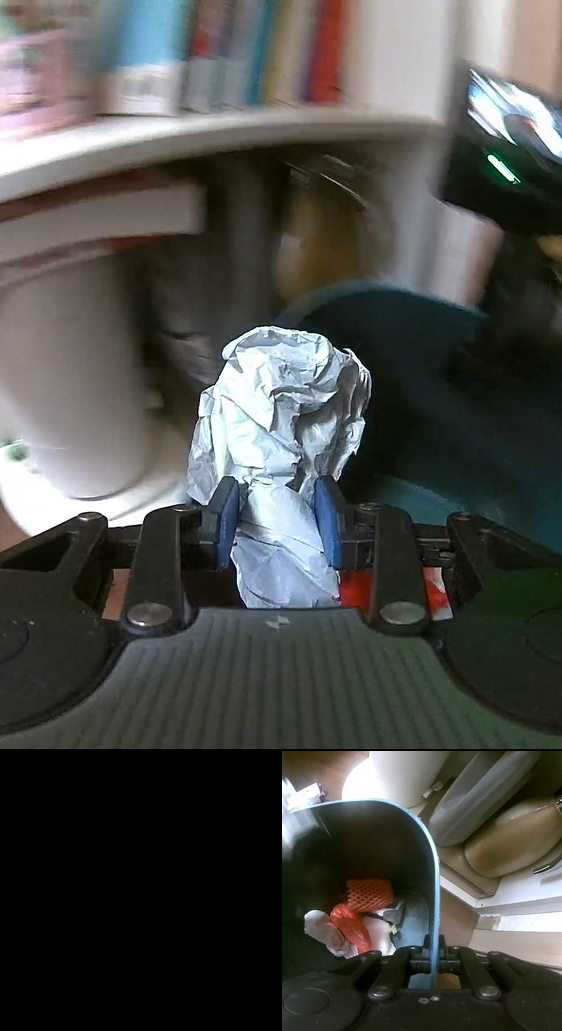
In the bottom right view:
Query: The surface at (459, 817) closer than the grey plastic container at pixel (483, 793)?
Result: No.
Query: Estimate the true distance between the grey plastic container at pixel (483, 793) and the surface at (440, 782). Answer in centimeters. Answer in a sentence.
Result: The segment joining the grey plastic container at pixel (483, 793) and the surface at (440, 782) has a length of 25cm.
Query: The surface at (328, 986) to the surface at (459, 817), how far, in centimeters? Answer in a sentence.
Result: The surface at (328, 986) and the surface at (459, 817) sit about 28cm from each other.
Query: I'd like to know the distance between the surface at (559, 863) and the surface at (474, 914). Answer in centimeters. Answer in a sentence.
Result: The real-world distance between the surface at (559, 863) and the surface at (474, 914) is approximately 29cm.
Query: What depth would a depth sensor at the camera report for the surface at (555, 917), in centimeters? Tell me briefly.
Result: The scene depth at the surface at (555, 917) is 24cm.
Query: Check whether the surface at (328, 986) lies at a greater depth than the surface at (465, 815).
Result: No.
